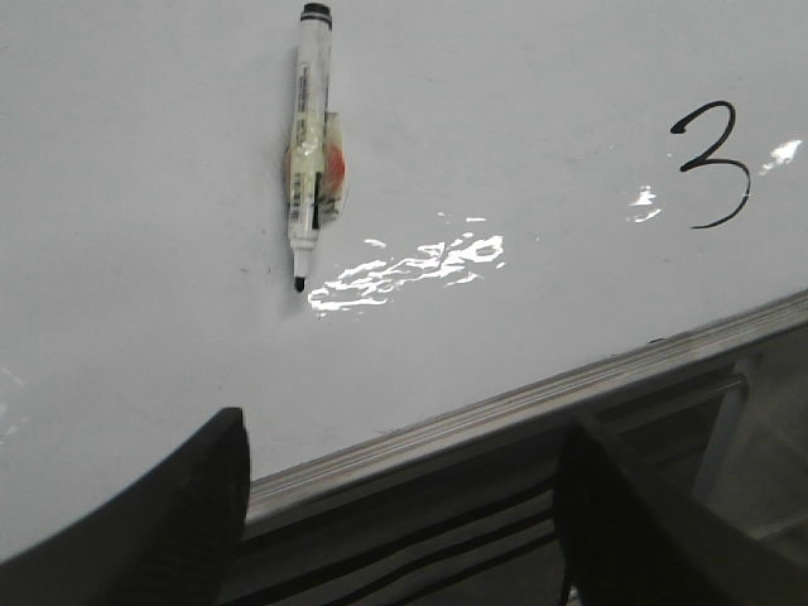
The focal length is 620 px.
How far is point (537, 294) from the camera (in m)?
0.339
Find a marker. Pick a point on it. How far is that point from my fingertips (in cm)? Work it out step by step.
Where the fingertips would meet: pixel (402, 454), depth ≈ 11.6 cm
Marker: pixel (307, 145), depth ≈ 28.8 cm
Ahead = object depth − fingertip depth = 28.8 − 11.6 = 17.2 cm
Right of the fingertips ≈ -4.5 cm
Down from the fingertips ≈ -9.4 cm
Distance = √(ahead² + right² + down²) = √(17.2² + (-4.5)² + (-9.4)²) = 20.1 cm
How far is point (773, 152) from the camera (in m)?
0.369
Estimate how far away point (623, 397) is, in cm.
35.4
